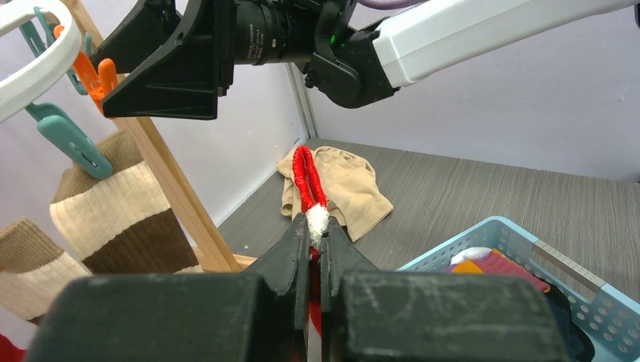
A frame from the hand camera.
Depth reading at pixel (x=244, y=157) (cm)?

77.8

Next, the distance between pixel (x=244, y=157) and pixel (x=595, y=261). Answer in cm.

67.9

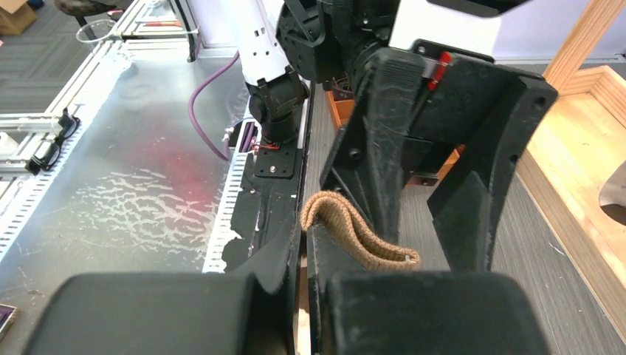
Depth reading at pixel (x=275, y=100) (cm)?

49.0

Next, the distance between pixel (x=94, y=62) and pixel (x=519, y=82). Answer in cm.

94.0

